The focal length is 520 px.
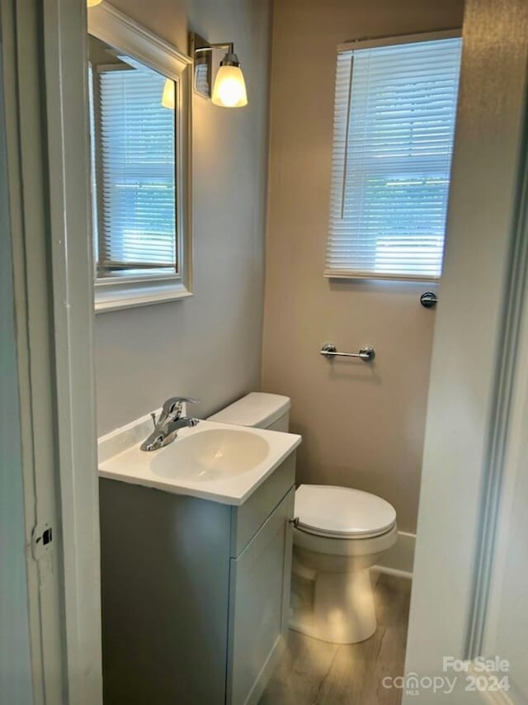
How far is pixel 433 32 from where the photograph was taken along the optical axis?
80.6 inches

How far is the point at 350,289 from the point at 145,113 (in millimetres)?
1184

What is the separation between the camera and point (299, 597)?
2121 mm

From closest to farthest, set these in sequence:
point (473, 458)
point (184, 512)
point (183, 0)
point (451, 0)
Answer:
1. point (473, 458)
2. point (184, 512)
3. point (183, 0)
4. point (451, 0)

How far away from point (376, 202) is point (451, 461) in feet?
5.95

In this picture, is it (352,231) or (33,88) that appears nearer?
(33,88)

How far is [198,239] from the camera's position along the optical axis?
71.5 inches

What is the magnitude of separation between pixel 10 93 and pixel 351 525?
1726 mm

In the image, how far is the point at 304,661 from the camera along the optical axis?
1858 millimetres

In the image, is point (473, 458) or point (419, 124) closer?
point (473, 458)

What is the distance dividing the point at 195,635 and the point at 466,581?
3.25 feet

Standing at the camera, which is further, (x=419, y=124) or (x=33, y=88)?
(x=419, y=124)

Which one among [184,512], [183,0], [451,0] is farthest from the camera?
[451,0]

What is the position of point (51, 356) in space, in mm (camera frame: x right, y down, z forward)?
(-266, 5, 654)

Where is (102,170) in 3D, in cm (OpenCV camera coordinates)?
(-42, -47, 135)

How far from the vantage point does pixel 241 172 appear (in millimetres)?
2111

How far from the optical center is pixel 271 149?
238 cm

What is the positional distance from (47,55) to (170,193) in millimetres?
1044

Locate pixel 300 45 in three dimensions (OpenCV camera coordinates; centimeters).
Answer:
(16, -132, 225)

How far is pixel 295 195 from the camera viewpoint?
2.37m

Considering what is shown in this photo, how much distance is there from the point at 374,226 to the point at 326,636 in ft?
5.44

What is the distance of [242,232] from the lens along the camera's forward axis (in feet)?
7.13

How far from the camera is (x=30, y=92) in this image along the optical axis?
1.94 ft
